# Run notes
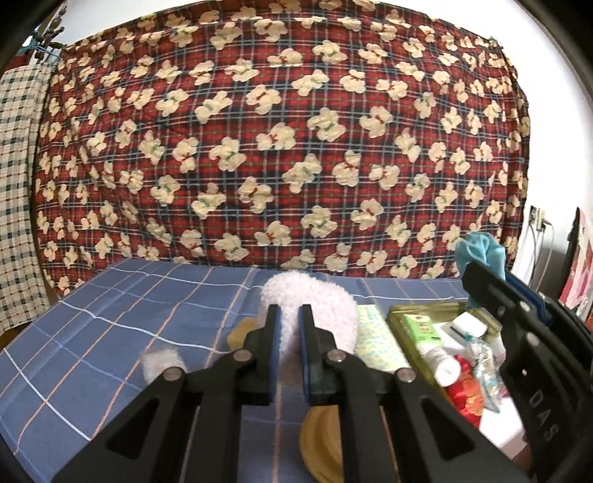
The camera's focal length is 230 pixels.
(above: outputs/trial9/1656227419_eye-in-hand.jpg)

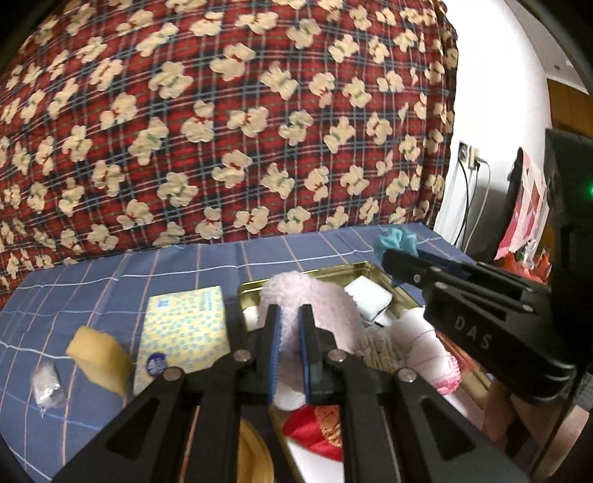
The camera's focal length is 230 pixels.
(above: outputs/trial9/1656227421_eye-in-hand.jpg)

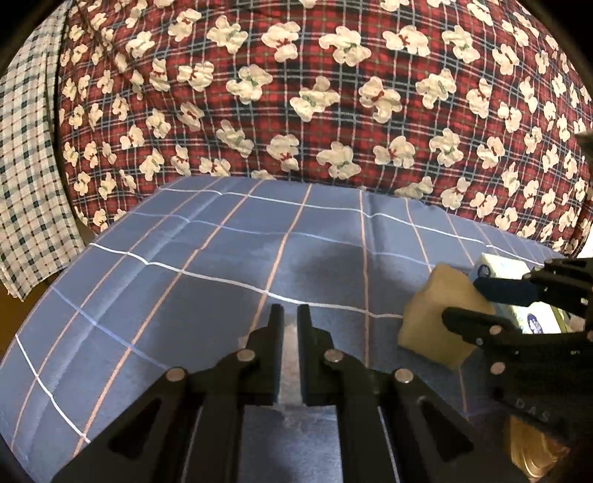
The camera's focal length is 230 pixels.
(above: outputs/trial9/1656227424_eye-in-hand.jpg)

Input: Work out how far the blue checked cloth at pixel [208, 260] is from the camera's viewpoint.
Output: 22 cm
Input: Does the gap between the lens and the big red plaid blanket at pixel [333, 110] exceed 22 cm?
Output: Yes
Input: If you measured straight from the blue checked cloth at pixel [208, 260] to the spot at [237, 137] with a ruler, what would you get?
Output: 26 cm
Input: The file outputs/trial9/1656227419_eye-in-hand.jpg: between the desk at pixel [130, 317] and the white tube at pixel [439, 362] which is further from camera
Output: The desk
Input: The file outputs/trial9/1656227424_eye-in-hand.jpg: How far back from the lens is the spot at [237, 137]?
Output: 36 cm
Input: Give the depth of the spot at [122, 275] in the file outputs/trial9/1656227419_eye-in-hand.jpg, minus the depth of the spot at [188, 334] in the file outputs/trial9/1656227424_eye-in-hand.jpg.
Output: 26 cm
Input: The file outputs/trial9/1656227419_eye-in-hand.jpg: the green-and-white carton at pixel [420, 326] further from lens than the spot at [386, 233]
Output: No
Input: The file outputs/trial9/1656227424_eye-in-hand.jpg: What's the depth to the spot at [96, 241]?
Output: 24 cm
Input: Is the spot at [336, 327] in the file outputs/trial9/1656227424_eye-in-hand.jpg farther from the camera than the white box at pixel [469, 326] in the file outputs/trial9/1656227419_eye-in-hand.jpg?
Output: No
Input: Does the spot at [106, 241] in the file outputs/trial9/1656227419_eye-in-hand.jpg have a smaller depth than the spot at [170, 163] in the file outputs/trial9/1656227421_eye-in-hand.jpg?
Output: No
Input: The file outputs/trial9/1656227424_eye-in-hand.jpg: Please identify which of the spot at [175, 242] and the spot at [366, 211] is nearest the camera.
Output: The spot at [175, 242]
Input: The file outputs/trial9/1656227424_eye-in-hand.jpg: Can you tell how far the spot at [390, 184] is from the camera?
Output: 37 cm
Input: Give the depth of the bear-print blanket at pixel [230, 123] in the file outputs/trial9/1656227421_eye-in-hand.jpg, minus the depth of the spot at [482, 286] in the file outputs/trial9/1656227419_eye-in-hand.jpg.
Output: 25 cm
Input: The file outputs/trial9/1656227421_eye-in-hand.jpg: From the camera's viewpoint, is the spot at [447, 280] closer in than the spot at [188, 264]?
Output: Yes
